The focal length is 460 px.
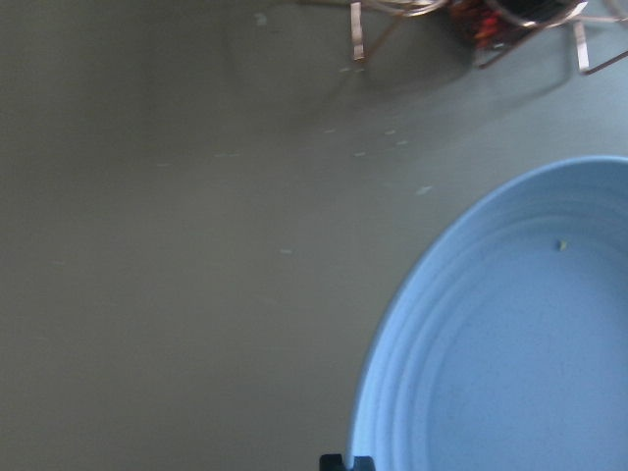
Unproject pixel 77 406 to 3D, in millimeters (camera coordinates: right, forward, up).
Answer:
(-117, 225, -83)

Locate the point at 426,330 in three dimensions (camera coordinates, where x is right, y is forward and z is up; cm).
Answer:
(4.2, 17.0, -3.4)

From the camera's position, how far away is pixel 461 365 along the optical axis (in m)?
0.17

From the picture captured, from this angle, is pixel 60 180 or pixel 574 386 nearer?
pixel 574 386

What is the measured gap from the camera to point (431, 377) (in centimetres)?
17.2

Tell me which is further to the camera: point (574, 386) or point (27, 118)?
point (27, 118)

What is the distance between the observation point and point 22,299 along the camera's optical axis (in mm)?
224

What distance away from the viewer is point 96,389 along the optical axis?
0.747 feet

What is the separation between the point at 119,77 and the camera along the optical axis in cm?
24.5

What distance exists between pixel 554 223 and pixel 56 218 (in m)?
0.23

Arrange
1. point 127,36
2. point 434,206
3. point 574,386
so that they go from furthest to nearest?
point 434,206 > point 127,36 > point 574,386

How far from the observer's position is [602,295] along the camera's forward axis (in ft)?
0.61

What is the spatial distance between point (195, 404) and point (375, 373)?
0.12 m

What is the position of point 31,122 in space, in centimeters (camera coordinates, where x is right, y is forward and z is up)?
(-14.5, 23.3, 5.9)

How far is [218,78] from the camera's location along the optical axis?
0.26m

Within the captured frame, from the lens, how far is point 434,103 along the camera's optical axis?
0.29 m

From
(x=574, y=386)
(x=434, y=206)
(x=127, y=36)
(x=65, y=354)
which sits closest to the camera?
(x=574, y=386)

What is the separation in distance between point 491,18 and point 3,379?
0.35 meters

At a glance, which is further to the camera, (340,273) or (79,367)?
(340,273)

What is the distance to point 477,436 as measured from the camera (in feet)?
0.57

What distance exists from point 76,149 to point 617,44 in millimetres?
366

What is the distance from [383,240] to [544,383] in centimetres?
11.9

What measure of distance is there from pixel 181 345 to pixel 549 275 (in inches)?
7.02
